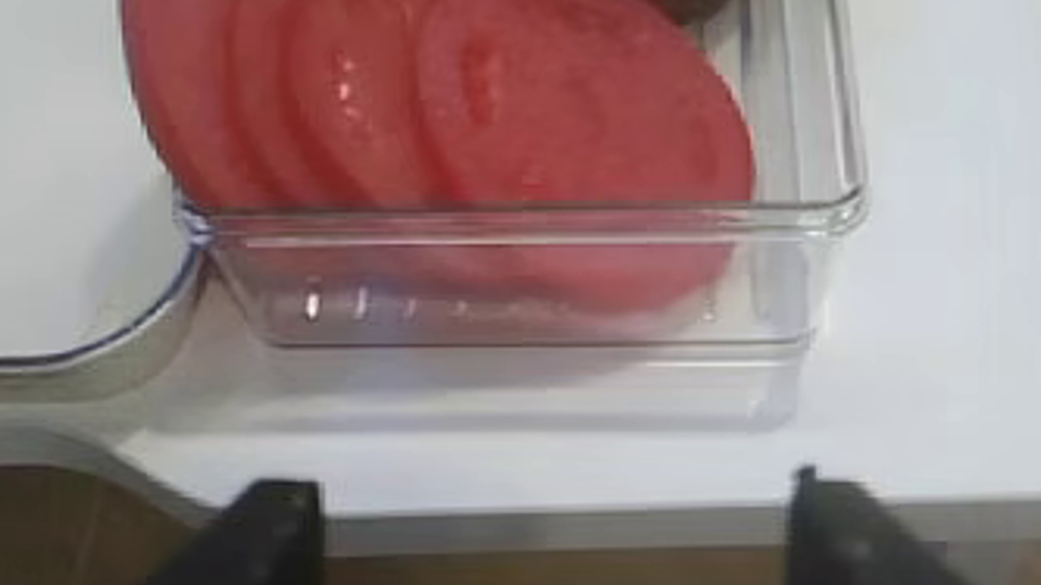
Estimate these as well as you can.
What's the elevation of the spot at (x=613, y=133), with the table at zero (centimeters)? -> 2.6
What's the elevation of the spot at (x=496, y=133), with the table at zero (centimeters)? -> 3.8
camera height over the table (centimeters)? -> 27.0
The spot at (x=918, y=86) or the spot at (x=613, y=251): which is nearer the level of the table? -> spot at (x=918, y=86)
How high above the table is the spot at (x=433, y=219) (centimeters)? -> 4.4
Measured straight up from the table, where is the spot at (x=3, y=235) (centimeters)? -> 0.0
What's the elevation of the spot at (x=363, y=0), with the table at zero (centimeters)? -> 4.9
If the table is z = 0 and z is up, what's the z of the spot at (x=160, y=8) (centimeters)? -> 6.7
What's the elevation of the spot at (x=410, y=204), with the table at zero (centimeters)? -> 4.4
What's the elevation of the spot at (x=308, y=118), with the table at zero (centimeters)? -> 5.1
